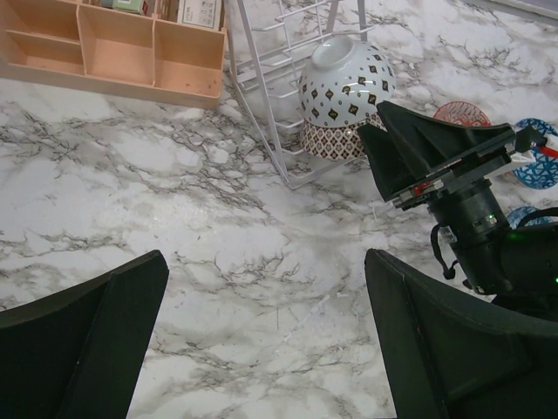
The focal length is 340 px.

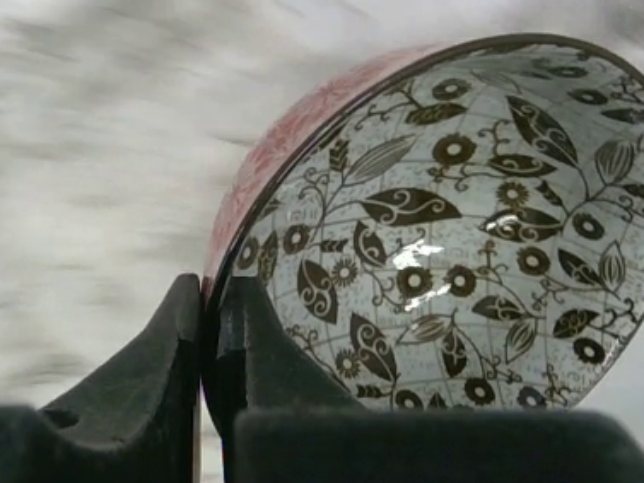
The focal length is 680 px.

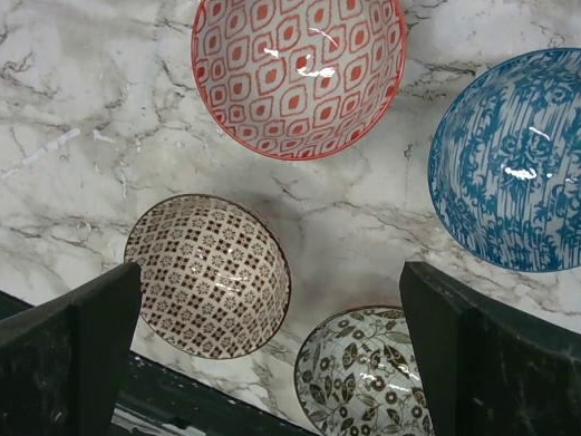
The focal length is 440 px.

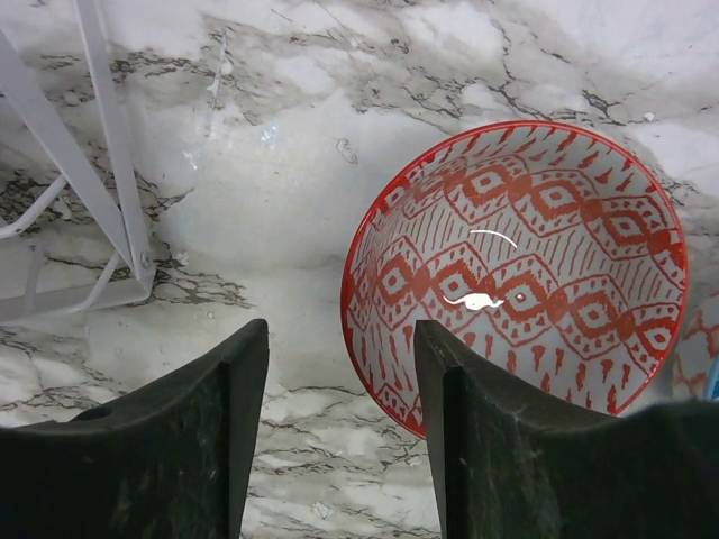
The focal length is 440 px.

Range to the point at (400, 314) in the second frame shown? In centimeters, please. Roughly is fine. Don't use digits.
Nineteen centimetres.
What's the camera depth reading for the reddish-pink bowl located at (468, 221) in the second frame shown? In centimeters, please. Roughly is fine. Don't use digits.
Nineteen centimetres.
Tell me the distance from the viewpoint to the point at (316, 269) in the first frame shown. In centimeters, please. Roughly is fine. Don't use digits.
Fifty centimetres.
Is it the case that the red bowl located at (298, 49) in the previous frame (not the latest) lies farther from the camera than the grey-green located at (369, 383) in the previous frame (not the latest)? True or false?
False.
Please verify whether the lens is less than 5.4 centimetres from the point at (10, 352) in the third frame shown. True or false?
False.
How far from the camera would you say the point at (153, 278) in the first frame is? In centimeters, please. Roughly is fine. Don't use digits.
Thirteen centimetres.
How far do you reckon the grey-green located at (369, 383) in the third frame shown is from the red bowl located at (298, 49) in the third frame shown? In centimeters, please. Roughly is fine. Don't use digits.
Twenty-five centimetres.
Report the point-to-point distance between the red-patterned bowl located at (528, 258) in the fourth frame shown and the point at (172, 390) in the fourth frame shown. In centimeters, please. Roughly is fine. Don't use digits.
Sixteen centimetres.
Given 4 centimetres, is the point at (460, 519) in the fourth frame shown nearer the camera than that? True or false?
False.
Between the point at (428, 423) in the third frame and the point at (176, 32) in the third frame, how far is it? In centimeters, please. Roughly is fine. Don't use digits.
Thirty-two centimetres.
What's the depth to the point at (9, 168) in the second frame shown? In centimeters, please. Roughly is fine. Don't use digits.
Twenty-five centimetres.
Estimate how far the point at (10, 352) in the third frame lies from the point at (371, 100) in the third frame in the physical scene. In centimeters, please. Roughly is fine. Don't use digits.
Twenty-two centimetres.
